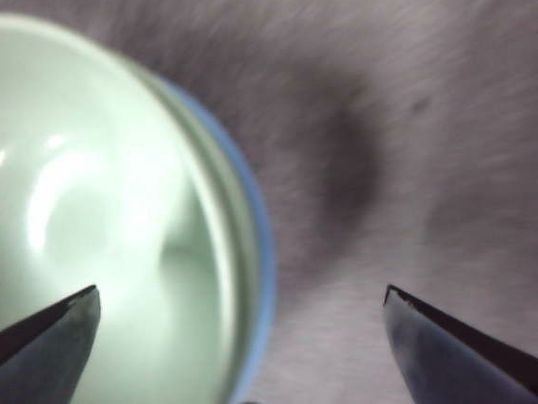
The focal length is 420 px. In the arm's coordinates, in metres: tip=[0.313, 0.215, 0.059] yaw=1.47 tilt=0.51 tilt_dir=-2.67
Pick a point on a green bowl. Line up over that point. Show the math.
Green bowl: pixel (57, 206)
Going straight down, the gripper lands at: (243, 295)
Offset right in the picture: about -0.092 m
Offset up in the picture: about 0.031 m
Picture right, in the arm's axes = (cos(yaw), sin(yaw)) = (cos(1.47), sin(1.47)) = (0.101, 0.995)
Picture up, in the arm's axes = (-sin(yaw), cos(yaw)) = (-0.995, 0.101)
Move = offset right * picture right + offset up * picture up = -0.092 * (0.101, 0.995) + 0.031 * (-0.995, 0.101) = (-0.040, -0.088) m
Goal = tip + move = (0.313, 0.215) + (-0.040, -0.088) = (0.273, 0.127) m
Distance to move = sqrt((-0.040)^2 + (-0.088)^2) = 0.097 m
Lined up to begin with (within 0.02 m)? 0.097 >= 0.02, so no
